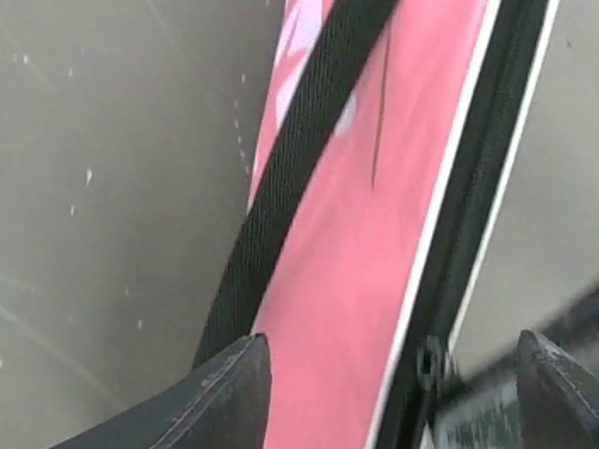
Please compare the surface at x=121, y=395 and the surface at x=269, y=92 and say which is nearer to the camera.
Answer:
It looks like the surface at x=121, y=395 is nearer.
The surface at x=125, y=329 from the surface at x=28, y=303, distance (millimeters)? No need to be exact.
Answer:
Roughly 44 mm in a straight line.
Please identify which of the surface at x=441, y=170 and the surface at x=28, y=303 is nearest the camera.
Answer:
The surface at x=441, y=170, I think.
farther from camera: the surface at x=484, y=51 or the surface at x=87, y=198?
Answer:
Looks like the surface at x=87, y=198.
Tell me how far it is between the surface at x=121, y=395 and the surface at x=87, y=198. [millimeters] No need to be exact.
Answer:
They're about 98 mm apart.
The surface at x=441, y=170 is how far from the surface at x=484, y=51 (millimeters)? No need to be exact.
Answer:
Looks like 35 mm.
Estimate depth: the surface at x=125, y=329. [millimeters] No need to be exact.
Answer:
Estimated at 331 mm.
